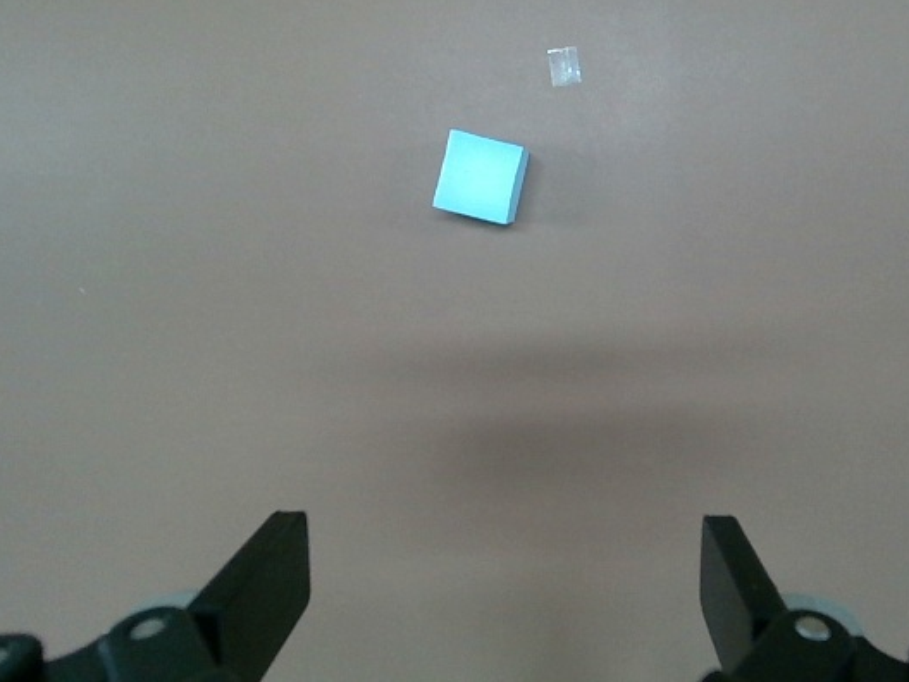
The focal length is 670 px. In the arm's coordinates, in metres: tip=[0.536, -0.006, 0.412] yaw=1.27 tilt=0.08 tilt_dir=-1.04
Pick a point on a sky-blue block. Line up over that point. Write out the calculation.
Sky-blue block: at (481, 178)
Spot straight below the gripper: (564, 276)
Gap right in the picture ≈ -0.061 m
Gap up in the picture ≈ 0.085 m
Picture right, in the arm's axes = (cos(yaw), sin(yaw)) = (cos(1.27), sin(1.27)) = (0.296, 0.955)
Picture up, in the arm's axes = (-sin(yaw), cos(yaw)) = (-0.955, 0.296)
Move = gap right × picture right + gap up × picture up = -0.061 × (0.296, 0.955) + 0.085 × (-0.955, 0.296) = (-0.099, -0.033) m
Target = tip + move = (0.536, -0.006) + (-0.099, -0.033) = (0.437, -0.039) m
Distance to move = √((-0.099)² + (-0.033)²) = 0.104 m
Lined up already (within 0.02 m)? 0.104 ≥ 0.02, so no
